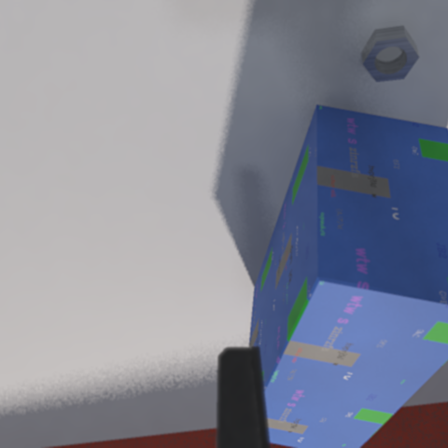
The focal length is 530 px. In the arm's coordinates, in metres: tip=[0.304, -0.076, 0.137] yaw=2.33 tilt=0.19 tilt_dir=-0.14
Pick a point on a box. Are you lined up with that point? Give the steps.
Box: pixel (365, 278)
Spot straight below the gripper: (387, 40)
Error right in the image ≈ -0.004 m
Error up in the image ≈ -0.035 m
Image right, in the arm's axes = (cos(yaw), sin(yaw)) = (cos(2.33), sin(2.33)) = (-0.688, 0.725)
Image up, in the arm's axes = (-sin(yaw), cos(yaw)) = (-0.725, -0.688)
Move = error right × image right + error up × image up = -0.004 × (-0.688, 0.725) + (-0.035) × (-0.725, -0.688) = (0.028, 0.021) m
Target = tip + move = (0.304, -0.076) + (0.028, 0.021) = (0.332, -0.055) m
Length of the move = √(0.028² + 0.021²) = 0.035 m
Lined up (within 0.02 m)? 0.035 ≥ 0.02, so no
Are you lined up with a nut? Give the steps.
Nut: pixel (393, 65)
Spot straight below the gripper: (387, 40)
Error right in the image ≈ 0.005 m
Error up in the image ≈ -0.012 m
Image right, in the arm's axes = (cos(yaw), sin(yaw)) = (cos(2.33), sin(2.33)) = (-0.688, 0.725)
Image up, in the arm's axes = (-sin(yaw), cos(yaw)) = (-0.725, -0.688)
Move = error right × image right + error up × image up = 0.005 × (-0.688, 0.725) + (-0.012) × (-0.725, -0.688) = (0.005, 0.012) m
Target = tip + move = (0.304, -0.076) + (0.005, 0.012) = (0.309, -0.064) m
Length of the move = √(0.005² + 0.012²) = 0.013 m
Lined up (within 0.02 m)? 0.013 < 0.02, so yes
